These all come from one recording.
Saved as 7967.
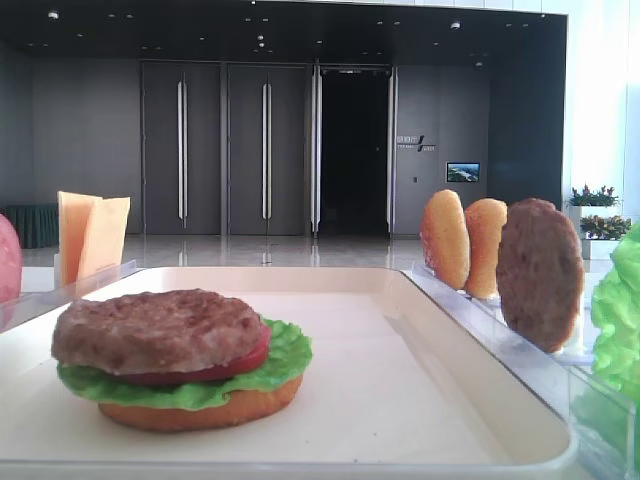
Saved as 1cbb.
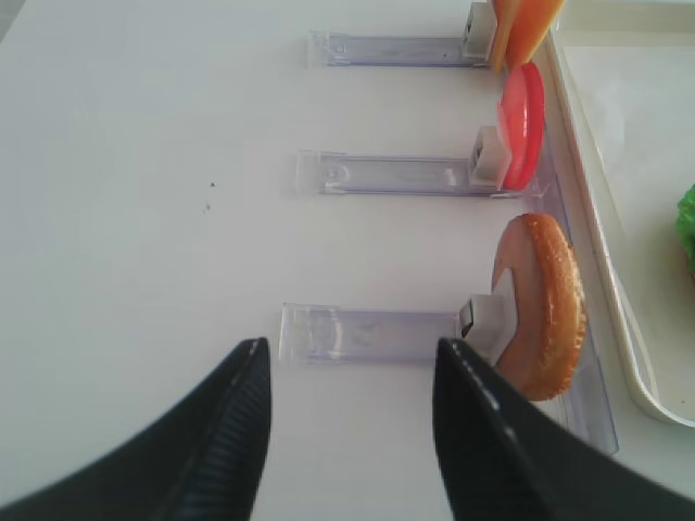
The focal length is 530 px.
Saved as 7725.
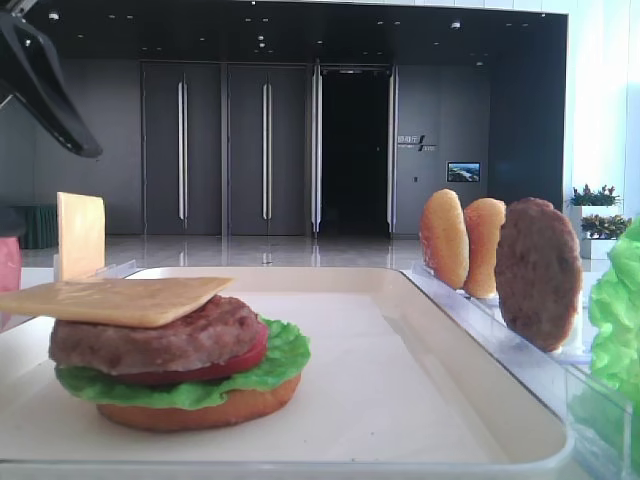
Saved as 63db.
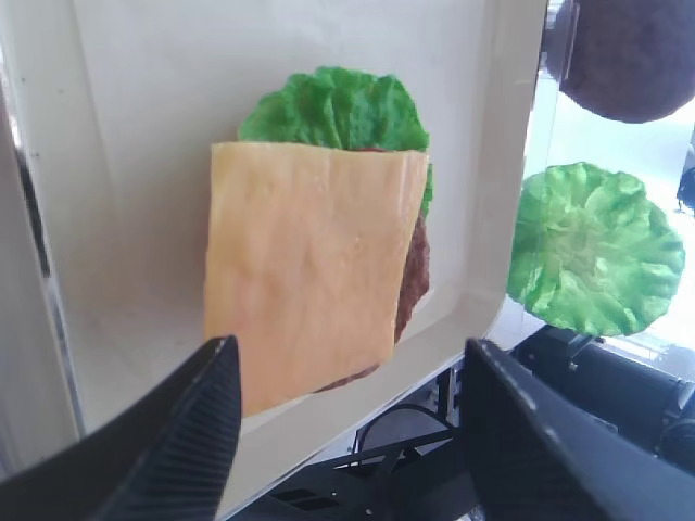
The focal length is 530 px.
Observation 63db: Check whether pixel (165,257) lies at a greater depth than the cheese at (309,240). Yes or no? yes
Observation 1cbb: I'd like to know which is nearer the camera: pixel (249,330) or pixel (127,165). pixel (249,330)
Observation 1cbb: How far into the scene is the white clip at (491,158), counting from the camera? 14.1 in
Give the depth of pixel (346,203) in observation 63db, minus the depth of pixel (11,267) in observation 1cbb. -7.1 in
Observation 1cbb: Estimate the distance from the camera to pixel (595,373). 12.4 in
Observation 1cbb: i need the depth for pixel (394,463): 11.3 in
